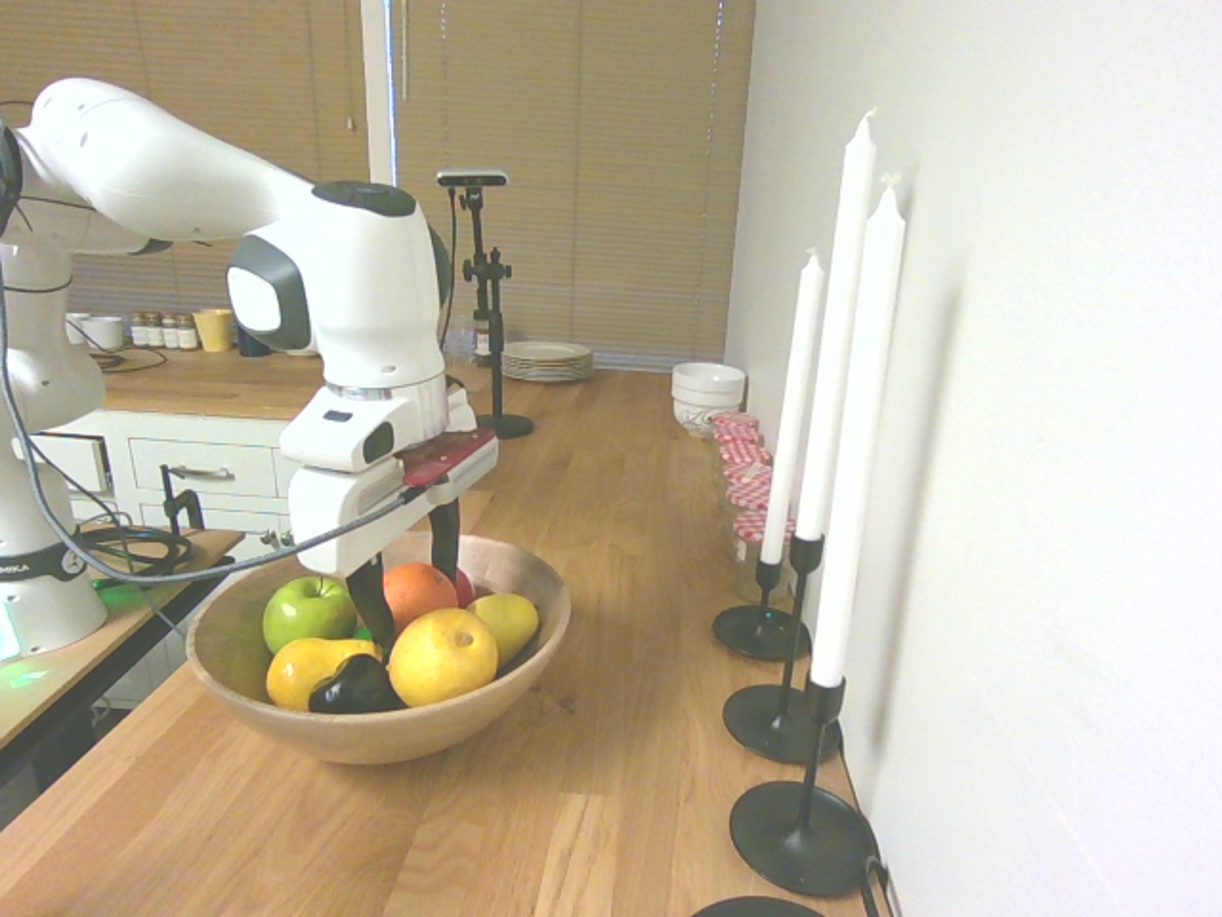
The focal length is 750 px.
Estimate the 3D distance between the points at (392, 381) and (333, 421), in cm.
4.8
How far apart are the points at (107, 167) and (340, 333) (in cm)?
30.3
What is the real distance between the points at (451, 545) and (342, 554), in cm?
15.0
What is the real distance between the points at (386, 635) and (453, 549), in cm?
10.0
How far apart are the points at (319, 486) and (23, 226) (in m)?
0.481
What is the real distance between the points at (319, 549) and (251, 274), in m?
0.198
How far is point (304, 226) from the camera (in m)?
0.496
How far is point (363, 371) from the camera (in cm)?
51.5
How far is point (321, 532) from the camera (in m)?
0.504
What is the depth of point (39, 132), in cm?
64.5
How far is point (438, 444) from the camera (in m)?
0.610
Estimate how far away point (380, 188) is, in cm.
50.8
